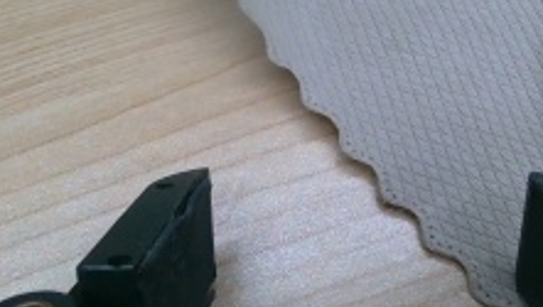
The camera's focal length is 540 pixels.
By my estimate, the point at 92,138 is 12.8 cm from the camera.
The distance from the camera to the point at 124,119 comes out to 13.0 cm.
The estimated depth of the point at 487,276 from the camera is 10.3 cm.
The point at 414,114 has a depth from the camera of 12.6 cm.
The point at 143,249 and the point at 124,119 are 6.7 cm apart.
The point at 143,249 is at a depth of 6.9 cm.
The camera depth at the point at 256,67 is 13.7 cm.
